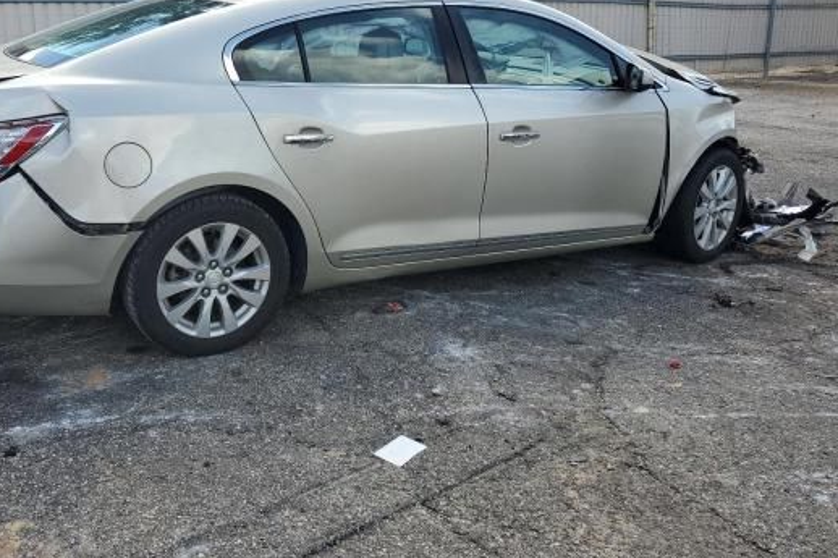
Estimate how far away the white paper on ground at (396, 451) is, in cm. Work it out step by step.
Opposite edges: (374, 454), (425, 446)
True size ≈ 17.5 cm
Size in pixels = √((425 - 374)² + (454 - 446)²) = 52 px
Focal length ≈ 910 px
Distance = focal length × true size / size in pixels = 910 × 17.5 / 52 = 306.2 cm
